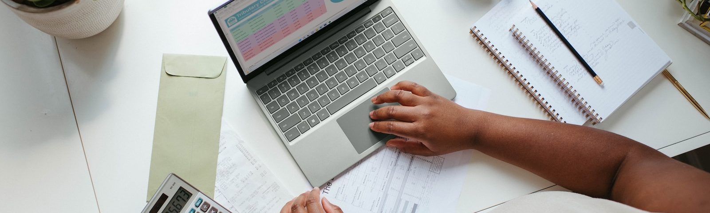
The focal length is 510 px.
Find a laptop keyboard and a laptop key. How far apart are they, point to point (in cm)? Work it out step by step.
Laptop keyboard: at (339, 73), depth ~ 86.0 cm
Laptop key: at (351, 96), depth ~ 85.6 cm
Gap in the image plane ~ 4.3 cm
Depth gap = 86.0 - 85.6 = 0.4 cm
Distance = sqrt(gap in the image plane**2 + depth gap**2) = sqrt(4.3**2 + 0.4**2) = 4.3 cm
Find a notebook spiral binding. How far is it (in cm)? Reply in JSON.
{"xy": [557, 77], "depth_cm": 88.2}
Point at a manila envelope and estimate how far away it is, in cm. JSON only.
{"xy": [187, 120], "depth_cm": 83.4}
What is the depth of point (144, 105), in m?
0.841
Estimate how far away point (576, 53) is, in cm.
88.7
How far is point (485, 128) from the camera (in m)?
0.847
